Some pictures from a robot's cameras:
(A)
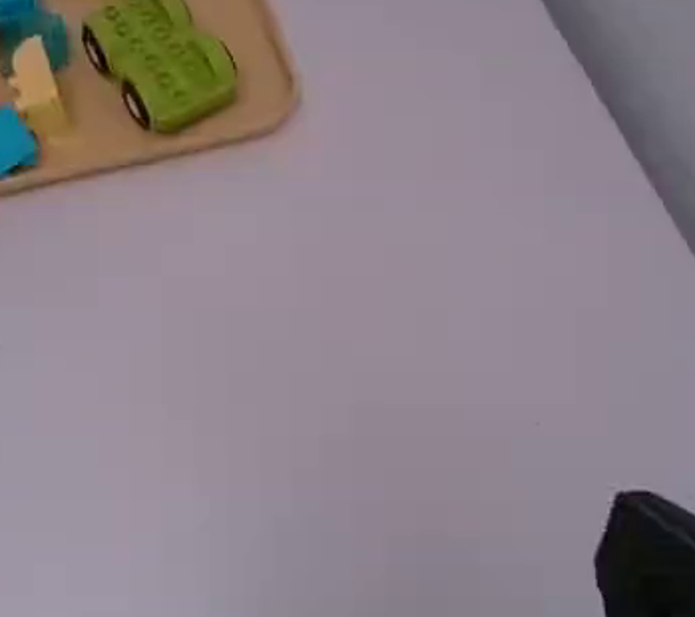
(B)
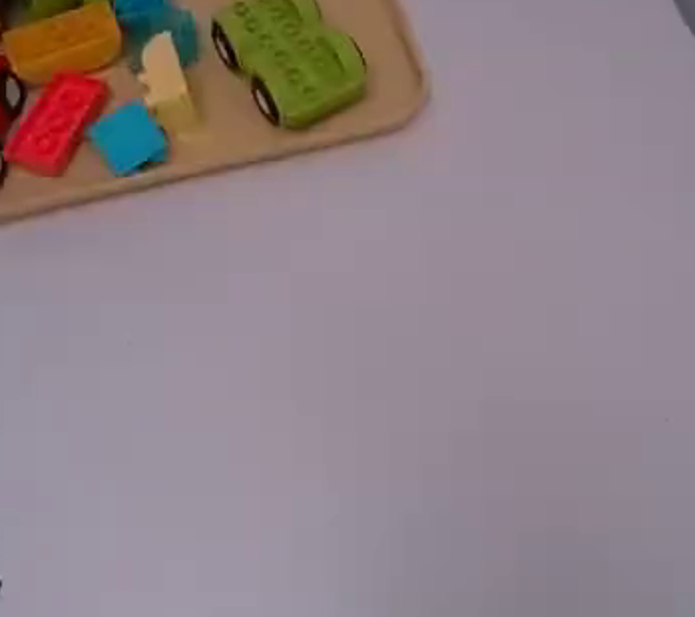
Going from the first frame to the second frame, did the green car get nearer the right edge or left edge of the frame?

right edge

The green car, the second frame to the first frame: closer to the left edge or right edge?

left edge

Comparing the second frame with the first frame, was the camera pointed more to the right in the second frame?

no

